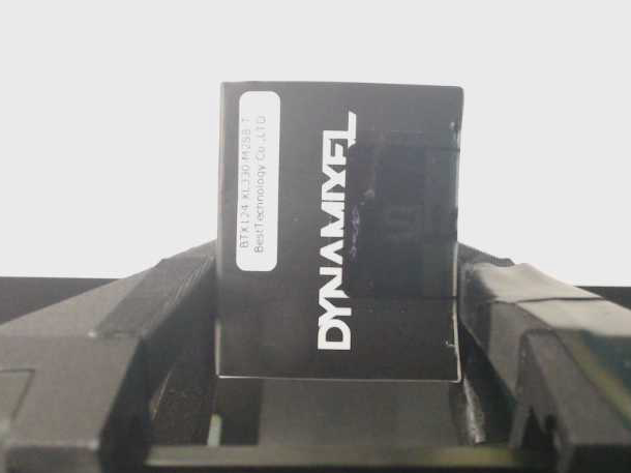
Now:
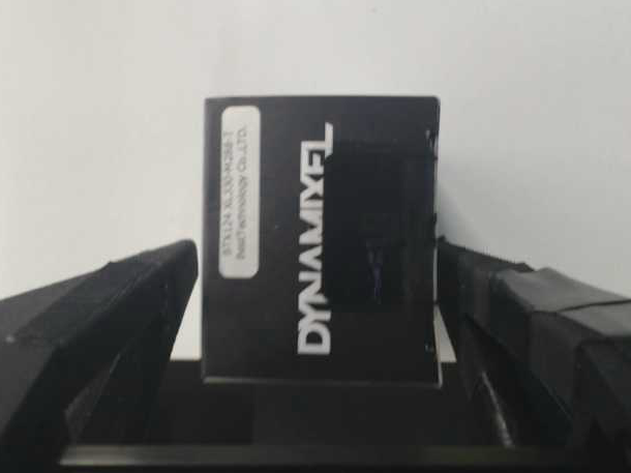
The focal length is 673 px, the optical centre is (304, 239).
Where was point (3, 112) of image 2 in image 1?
[39, 73]
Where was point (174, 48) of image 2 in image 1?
[196, 15]
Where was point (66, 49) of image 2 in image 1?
[98, 15]
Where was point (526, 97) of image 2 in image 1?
[519, 61]
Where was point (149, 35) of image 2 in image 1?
[174, 3]
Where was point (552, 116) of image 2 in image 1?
[543, 78]
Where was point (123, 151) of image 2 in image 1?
[149, 109]
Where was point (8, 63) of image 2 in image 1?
[44, 29]
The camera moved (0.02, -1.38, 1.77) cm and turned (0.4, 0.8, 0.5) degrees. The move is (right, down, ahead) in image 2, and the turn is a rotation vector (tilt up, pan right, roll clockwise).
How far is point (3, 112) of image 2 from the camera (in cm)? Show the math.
Match in image 1: (39, 73)
Lens distortion: small
Without the rotation = (39, 73) rotated by (-0.4, -0.8, -0.5) degrees = (27, 79)
Shift in y = 79 - 112 = -33 px
Pixels from centre = 79 - 239 = -160 px
Depth = (focal length * move down - pixels from centre * move ahead) / shift = (673 * (-1.38) - (-160) * 1.77) / (-33) = (-928.74 - (-283.2)) / (-33) = -645.54 / (-33) = 19.6 cm
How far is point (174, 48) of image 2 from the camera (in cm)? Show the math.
Match in image 1: (196, 15)
Lens distortion: small
Without the rotation = (196, 15) rotated by (-0.4, -0.8, -0.5) degrees = (185, 21)
Shift in y = 21 - 48 = -27 px
Pixels from centre = 21 - 239 = -218 px
Depth = (focal length * move down - pixels from centre * move ahead) / shift = (673 * (-1.38) - (-218) * 1.77) / (-27) = (-928.74 - (-385.86)) / (-27) = -542.88 / (-27) = 20.1 cm
